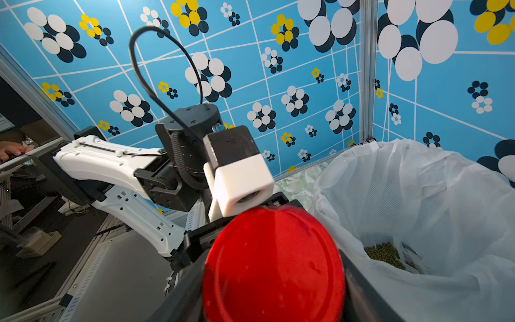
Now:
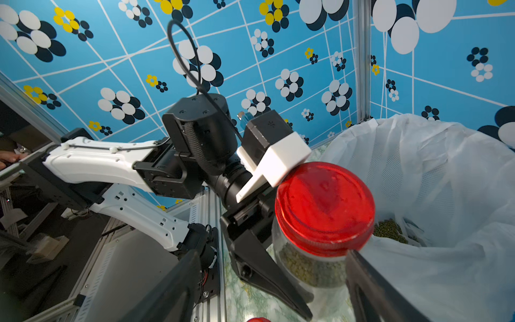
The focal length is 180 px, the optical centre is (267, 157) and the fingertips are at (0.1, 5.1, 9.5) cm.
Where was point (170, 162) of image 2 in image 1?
[170, 173]
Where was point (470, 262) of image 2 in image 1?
[465, 293]
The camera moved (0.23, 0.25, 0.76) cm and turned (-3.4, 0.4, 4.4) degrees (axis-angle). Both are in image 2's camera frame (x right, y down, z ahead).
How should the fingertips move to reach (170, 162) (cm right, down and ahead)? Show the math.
Same point in image 1: (170, 173)
Lens distortion: small
Without the rotation = (170, 173) rotated by (3.4, -0.4, -4.4) degrees = (170, 170)
Disparity in y = 170 - 162 = 8 px, too small to triangulate
Depth by eye ≈ 24.1 cm
Right of the camera = (x - centre x) × depth / focal length = (170 - 267) × 24.1 / 180 = -13.0 cm
Down from the camera = (y - centre y) × depth / focal length = (162 - 157) × 24.1 / 180 = 0.7 cm
Offset = (right, down, depth) - fingertips = (-13.0, 0.7, 24.1) - (0.1, 5.1, 9.5) = (-13.1, -4.4, 14.6) cm
Would closing now pinch that exact spot? no
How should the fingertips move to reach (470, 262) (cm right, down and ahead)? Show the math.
Same point in image 1: (465, 293)
Lens distortion: small
Without the rotation = (465, 293) rotated by (3.4, -0.4, -4.4) degrees = (464, 261)
Disparity in x = 464 - 470 = -6 px, too small to triangulate
Depth by eye ≈ 17.5 cm
Right of the camera ≈ 19.8 cm
Down from the camera ≈ 9.6 cm
Offset = (right, down, depth) - fingertips = (19.8, 9.6, 17.5) - (0.1, 5.1, 9.5) = (19.7, 4.5, 8.0) cm
Would closing now pinch that exact spot? no
